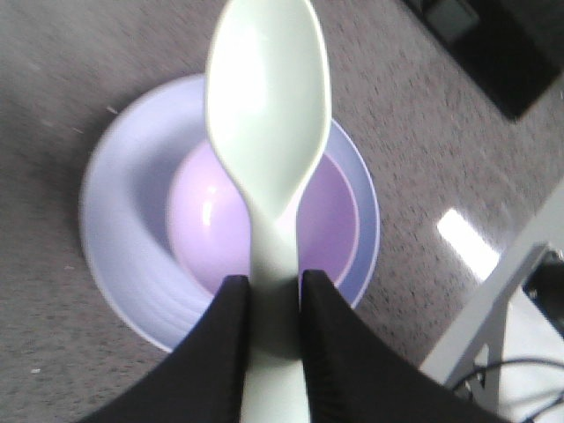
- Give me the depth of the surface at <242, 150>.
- 12.3cm
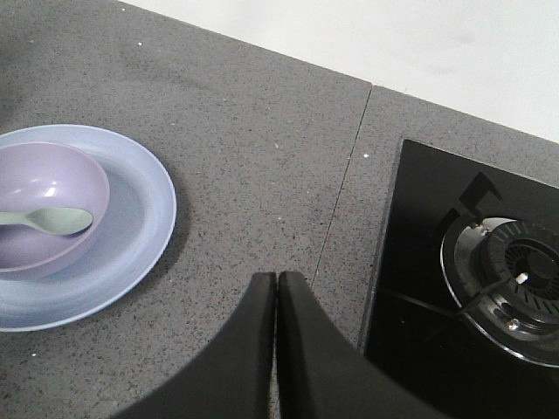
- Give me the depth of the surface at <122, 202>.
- 42.6cm
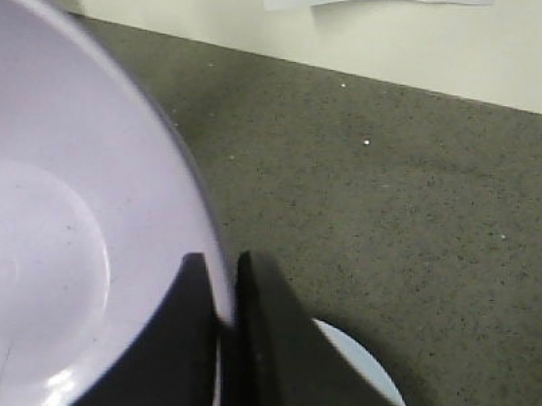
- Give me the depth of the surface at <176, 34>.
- 85.4cm
